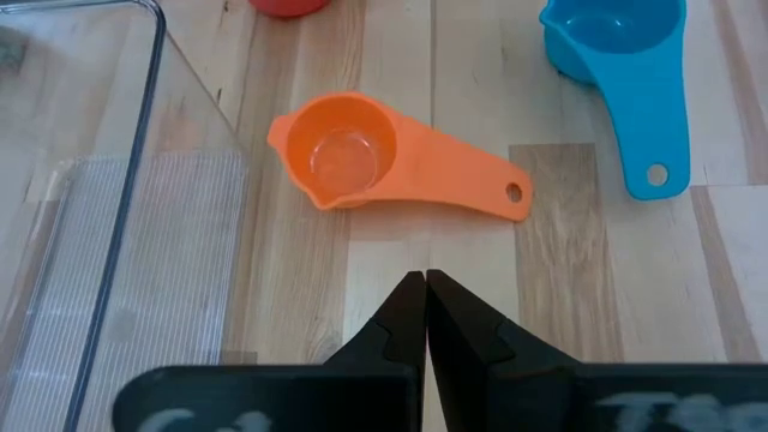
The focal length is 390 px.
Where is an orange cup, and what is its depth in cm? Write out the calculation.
Position in the image: (361, 154)
Opposite edges: (272, 147), (506, 160)
Span in the image = √((506 − 272)² + (160 − 147)²) = 234 px
Actual span ≈ 11.8 cm
Distance from the camera = focal length × actual span / span in the image = 390 × 11.8 / 234 = 19.7 cm
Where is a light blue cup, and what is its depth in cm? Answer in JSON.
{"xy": [612, 37], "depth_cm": 22.0}
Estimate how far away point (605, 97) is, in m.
0.18
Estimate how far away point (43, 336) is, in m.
0.21
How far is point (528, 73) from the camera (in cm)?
22.7
